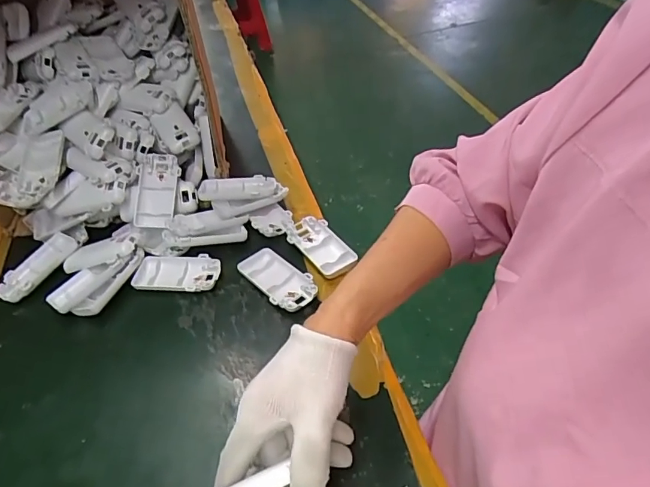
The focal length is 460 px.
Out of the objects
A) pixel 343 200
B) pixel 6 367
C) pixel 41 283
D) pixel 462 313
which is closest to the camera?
pixel 6 367

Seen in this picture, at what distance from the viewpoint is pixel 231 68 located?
3.108ft

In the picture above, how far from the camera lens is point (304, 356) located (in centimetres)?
31.7

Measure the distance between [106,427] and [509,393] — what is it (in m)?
0.332

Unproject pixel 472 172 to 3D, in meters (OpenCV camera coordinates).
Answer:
(0.120, -0.058, 0.374)

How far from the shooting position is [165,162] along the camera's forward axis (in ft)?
1.865

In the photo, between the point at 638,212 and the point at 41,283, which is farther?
the point at 41,283

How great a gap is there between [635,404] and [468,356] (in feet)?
0.386

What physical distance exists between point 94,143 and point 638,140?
20.67 inches

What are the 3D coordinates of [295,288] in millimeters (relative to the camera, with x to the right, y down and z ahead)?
(-32, 49, 496)

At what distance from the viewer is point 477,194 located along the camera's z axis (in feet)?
1.198

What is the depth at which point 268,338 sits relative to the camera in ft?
1.494

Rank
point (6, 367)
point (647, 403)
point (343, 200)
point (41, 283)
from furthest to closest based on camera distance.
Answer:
1. point (343, 200)
2. point (41, 283)
3. point (6, 367)
4. point (647, 403)

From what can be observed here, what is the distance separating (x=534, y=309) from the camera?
0.908 ft

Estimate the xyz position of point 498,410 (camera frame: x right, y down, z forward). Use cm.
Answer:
(10.2, 9.9, 27.4)

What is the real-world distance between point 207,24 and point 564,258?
1.115 m

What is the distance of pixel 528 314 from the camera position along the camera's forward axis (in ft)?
0.921

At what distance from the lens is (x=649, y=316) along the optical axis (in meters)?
0.220

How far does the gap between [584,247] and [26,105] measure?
62.9 cm

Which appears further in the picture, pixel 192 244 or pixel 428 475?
pixel 192 244

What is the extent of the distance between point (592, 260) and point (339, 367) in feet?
0.549

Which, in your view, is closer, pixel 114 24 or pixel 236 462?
pixel 236 462

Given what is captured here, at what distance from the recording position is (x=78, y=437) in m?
0.393
